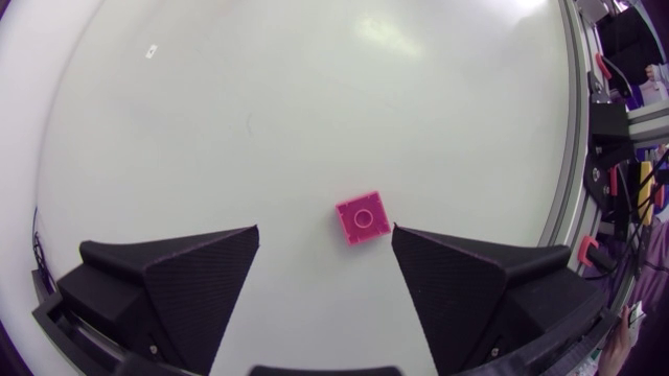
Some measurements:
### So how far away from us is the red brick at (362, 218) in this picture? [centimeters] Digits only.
16

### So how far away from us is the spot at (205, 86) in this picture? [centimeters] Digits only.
20

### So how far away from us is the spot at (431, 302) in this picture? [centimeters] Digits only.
7

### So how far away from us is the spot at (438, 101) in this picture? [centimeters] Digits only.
18

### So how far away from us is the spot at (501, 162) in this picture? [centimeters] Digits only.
18

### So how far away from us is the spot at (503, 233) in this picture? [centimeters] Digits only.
17

